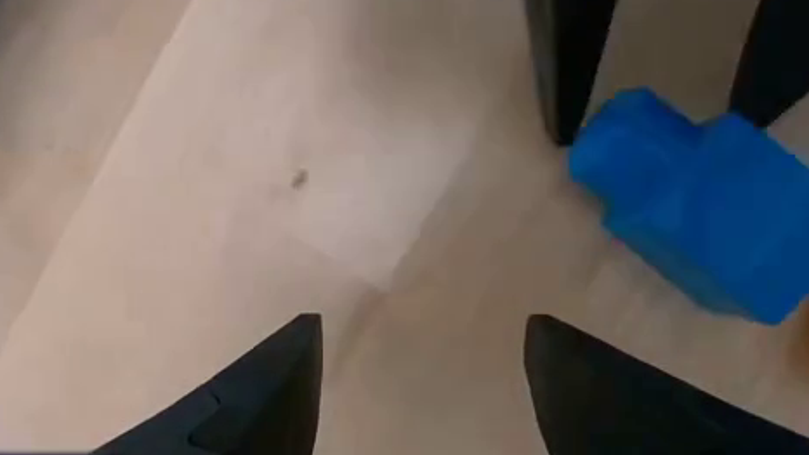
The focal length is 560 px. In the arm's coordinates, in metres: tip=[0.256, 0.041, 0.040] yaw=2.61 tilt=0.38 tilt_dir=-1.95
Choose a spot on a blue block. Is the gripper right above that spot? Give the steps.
Blue block: at (717, 209)
Where the gripper would land: (416, 322)
Gap right in the image ≈ 0.065 m
Gap up in the image ≈ 0.028 m
Image right, in the arm's axes = (cos(yaw), sin(yaw)) = (cos(2.61), sin(2.61)) = (-0.862, 0.507)
Image up, in the arm's axes = (-sin(yaw), cos(yaw)) = (-0.507, -0.862)
Move = gap right × image right + gap up × image up = 0.065 × (-0.862, 0.507) + 0.028 × (-0.507, -0.862) = (-0.070, 0.009) m
Target = tip + move = (0.256, 0.041) + (-0.070, 0.009) = (0.186, 0.050) m
Length of the move = √((-0.070)² + 0.009²) = 0.071 m
Lined up (within 0.02 m)? 0.071 ≥ 0.02, so no
